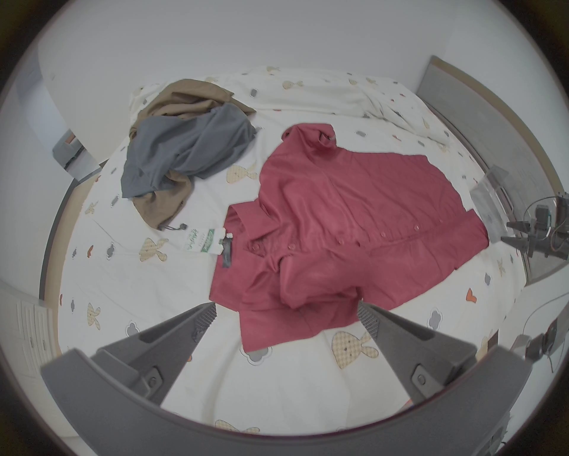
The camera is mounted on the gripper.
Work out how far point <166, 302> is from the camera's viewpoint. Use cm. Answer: Somewhere near 21.1 centimeters.
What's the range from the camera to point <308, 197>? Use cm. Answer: Looks like 27.5 centimeters.
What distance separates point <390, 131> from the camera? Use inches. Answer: 17.1 inches.
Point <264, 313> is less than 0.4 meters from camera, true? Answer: yes
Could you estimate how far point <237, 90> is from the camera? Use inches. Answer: Depth: 20.0 inches.
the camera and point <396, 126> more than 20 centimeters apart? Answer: yes
